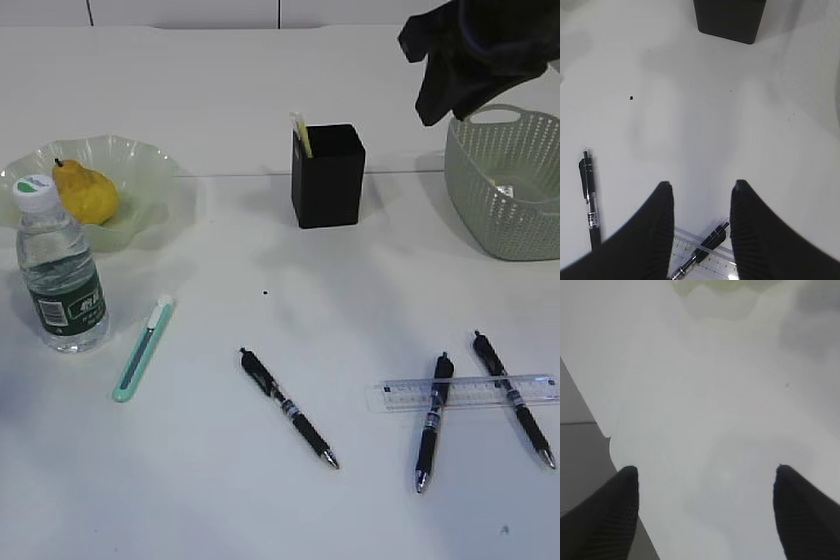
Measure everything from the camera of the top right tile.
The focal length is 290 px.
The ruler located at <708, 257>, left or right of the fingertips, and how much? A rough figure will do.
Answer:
1 cm right.
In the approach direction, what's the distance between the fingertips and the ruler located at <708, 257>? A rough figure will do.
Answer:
15 cm.
